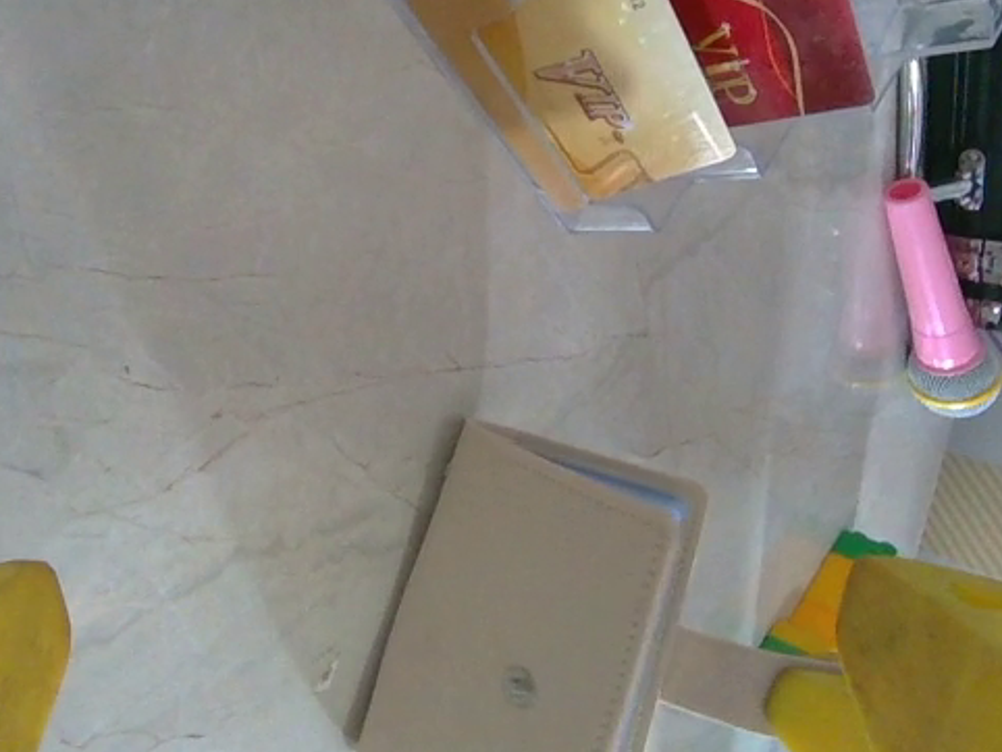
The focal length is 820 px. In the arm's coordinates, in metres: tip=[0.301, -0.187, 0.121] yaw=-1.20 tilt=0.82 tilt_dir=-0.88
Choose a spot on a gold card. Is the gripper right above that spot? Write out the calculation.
Gold card: pixel (605, 61)
Spot straight below the gripper: (83, 396)
Gap right in the picture: about 0.119 m
Gap up in the picture: about 0.067 m
Picture right, in the arm's axes = (cos(yaw), sin(yaw)) = (cos(-1.20), sin(-1.20)) = (0.362, -0.932)
Picture up, in the arm's axes = (-sin(yaw), cos(yaw)) = (0.932, 0.362)
Move = gap right * picture right + gap up * picture up = 0.119 * (0.362, -0.932) + 0.067 * (0.932, 0.362) = (0.106, -0.087) m
Target = tip + move = (0.301, -0.187) + (0.106, -0.087) = (0.407, -0.274) m
Distance to move = sqrt(0.106^2 + (-0.087)^2) = 0.137 m
Lined up (within 0.02 m)? 0.137 >= 0.02, so no
